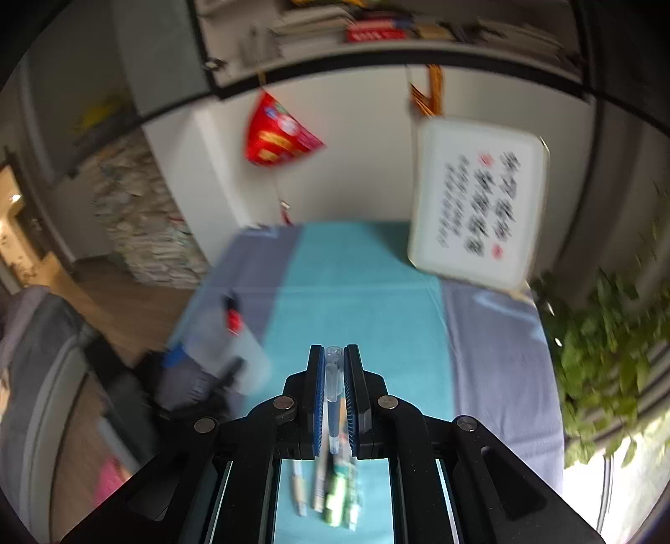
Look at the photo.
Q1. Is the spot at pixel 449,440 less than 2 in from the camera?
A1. No

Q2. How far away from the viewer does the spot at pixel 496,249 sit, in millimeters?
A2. The z-distance from the camera to the spot at pixel 496,249 is 318 mm.

